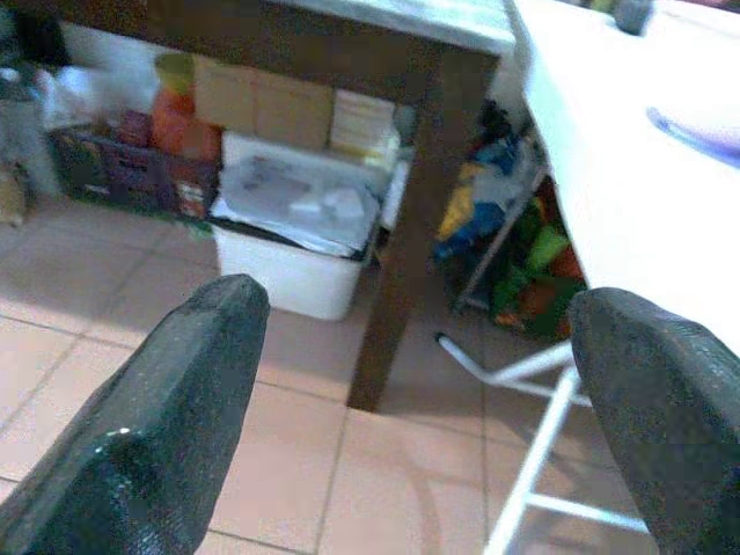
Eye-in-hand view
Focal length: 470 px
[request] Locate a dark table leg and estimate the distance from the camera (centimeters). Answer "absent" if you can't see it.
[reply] 404,219, 64 cm
